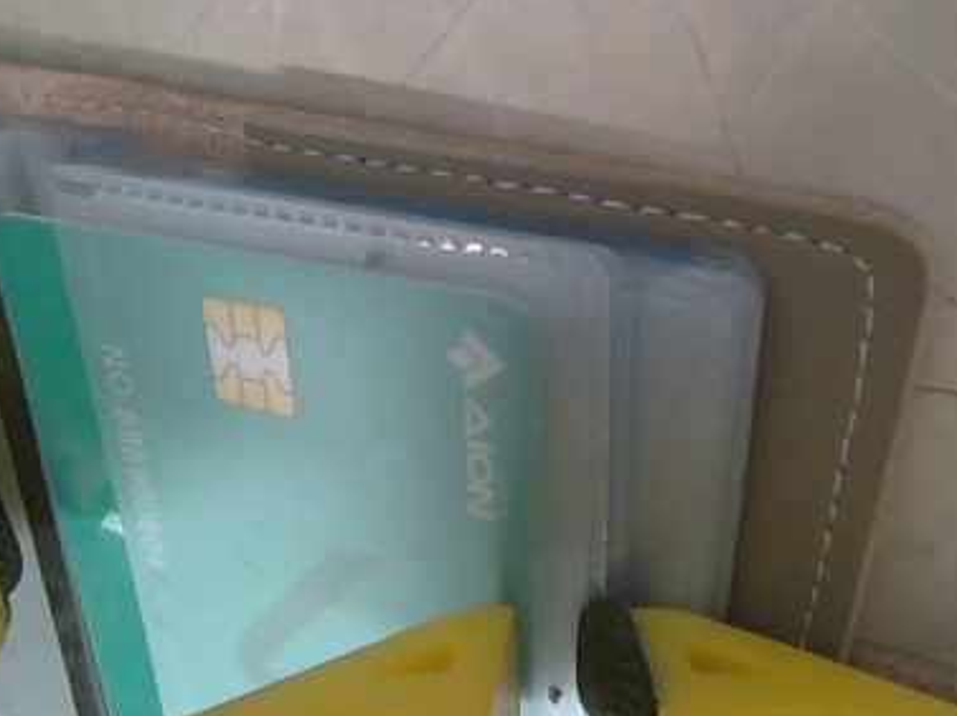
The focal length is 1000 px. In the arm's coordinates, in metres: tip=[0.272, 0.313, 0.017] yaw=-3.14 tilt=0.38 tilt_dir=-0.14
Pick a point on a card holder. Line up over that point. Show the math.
Card holder: at (803, 404)
Spot straight below the gripper: (572, 656)
Offset right in the picture: about 0.018 m
Offset up in the picture: about 0.027 m
Picture right, in the arm's axes = (cos(yaw), sin(yaw)) = (cos(-3.14), sin(-3.14)) = (-1.000, -0.002)
Picture up, in the arm's axes = (-sin(yaw), cos(yaw)) = (0.002, -1.000)
Move = offset right * picture right + offset up * picture up = 0.018 * (-1.000, -0.002) + 0.027 * (0.002, -1.000) = (-0.018, -0.027) m
New position = tip + move = (0.272, 0.313) + (-0.018, -0.027) = (0.254, 0.286) m
Length of the move = sqrt((-0.018)^2 + (-0.027)^2) = 0.032 m
Lined up before moving (within 0.02 m)? 0.032 >= 0.02, so no
